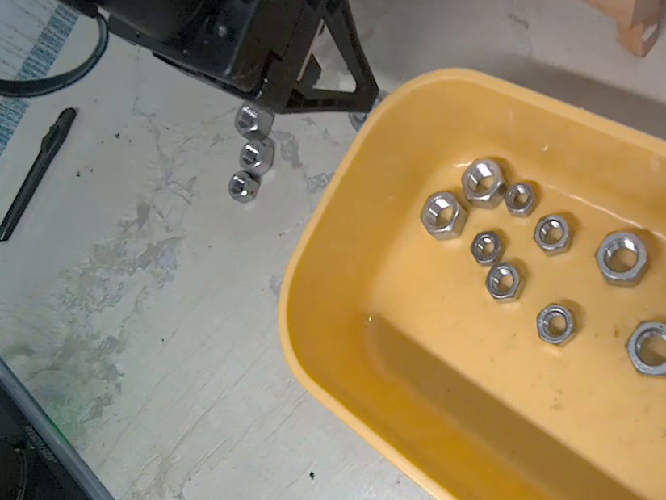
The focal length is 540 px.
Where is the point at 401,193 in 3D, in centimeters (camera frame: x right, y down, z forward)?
(4.2, -3.0, 32.1)

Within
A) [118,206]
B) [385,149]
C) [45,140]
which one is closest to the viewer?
[385,149]

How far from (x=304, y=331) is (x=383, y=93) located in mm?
174

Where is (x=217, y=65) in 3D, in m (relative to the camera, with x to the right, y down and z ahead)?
(-0.042, -0.068, 0.244)

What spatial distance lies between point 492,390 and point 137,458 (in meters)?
0.267

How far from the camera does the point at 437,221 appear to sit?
325 millimetres

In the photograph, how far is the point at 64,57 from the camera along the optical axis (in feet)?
2.052

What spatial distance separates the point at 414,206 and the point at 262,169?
14.1cm

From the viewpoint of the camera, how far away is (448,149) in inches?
12.51

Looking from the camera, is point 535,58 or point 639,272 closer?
point 639,272

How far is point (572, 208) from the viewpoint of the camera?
278mm

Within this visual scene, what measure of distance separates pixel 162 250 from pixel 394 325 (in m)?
0.219

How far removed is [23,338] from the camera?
1.754 feet

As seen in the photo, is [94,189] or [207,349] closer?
[207,349]

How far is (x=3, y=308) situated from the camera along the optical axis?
0.564 meters

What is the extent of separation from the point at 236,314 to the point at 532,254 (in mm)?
213

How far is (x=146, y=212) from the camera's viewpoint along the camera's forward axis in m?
0.491

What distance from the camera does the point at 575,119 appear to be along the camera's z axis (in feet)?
0.737

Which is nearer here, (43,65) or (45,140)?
(45,140)

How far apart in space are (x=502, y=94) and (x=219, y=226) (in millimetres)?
250

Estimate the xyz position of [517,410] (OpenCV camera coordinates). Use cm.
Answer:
(9.6, 7.8, 26.7)

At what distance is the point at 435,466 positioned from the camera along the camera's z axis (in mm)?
232

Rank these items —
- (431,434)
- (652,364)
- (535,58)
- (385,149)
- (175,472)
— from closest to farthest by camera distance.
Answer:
(652,364), (431,434), (385,149), (535,58), (175,472)
